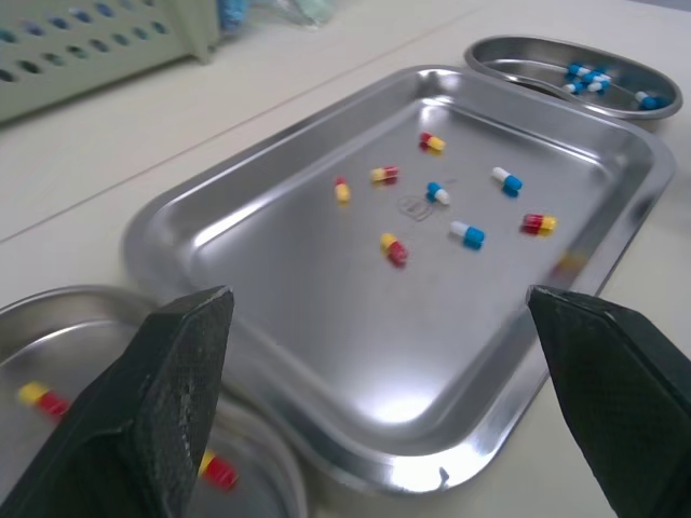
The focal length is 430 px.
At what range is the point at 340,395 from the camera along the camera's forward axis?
0.18 m

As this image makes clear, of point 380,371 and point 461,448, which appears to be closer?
point 461,448

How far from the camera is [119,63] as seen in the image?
35.8cm

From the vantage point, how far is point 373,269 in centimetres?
22.9

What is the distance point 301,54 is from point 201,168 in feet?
0.69

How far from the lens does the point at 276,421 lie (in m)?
0.15

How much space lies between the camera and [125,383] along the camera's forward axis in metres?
0.06

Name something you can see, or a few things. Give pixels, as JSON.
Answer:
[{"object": "tray", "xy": [282, 282]}]

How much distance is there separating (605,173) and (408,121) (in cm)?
14.8

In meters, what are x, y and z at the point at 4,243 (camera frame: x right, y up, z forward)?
(-0.192, 0.008, 0.235)

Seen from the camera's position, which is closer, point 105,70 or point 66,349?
point 66,349

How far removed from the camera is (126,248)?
0.20m

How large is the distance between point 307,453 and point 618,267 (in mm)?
192

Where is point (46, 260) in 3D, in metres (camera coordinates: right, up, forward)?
(-0.161, -0.002, 0.225)

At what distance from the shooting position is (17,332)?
17.8cm

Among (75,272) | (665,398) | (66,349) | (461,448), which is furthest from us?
(75,272)

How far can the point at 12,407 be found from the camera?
6.53 inches

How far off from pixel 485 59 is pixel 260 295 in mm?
328
